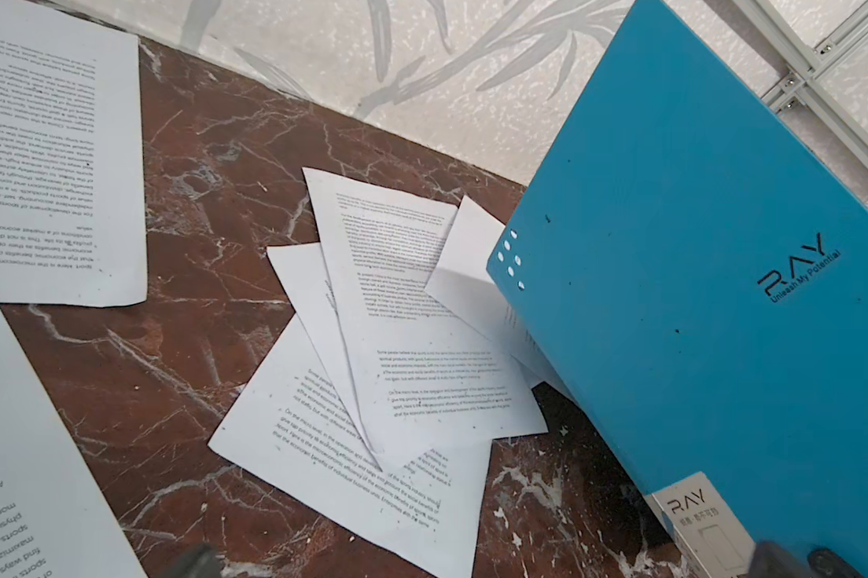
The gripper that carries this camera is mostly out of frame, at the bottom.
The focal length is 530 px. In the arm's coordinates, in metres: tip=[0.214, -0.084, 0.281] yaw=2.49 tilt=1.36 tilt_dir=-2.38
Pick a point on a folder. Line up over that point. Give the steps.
Folder: at (808, 404)
Spot straight below the gripper: below the image
Gap right in the image ~ 0.223 m
Gap up in the image ~ 0.128 m
Image right, in the arm's axes = (cos(yaw), sin(yaw)) = (cos(2.49), sin(2.49)) = (-0.795, 0.606)
Image up, in the arm's axes = (-sin(yaw), cos(yaw)) = (-0.606, -0.795)
Move = gap right * image right + gap up * image up = 0.223 * (-0.795, 0.606) + 0.128 * (-0.606, -0.795) = (-0.255, 0.033) m
Target = tip + move = (0.214, -0.084) + (-0.255, 0.033) = (-0.041, -0.051) m
Distance to move = sqrt((-0.255)**2 + 0.033**2) = 0.257 m
Lined up before the move (within 0.02 m)? 0.257 >= 0.02, so no
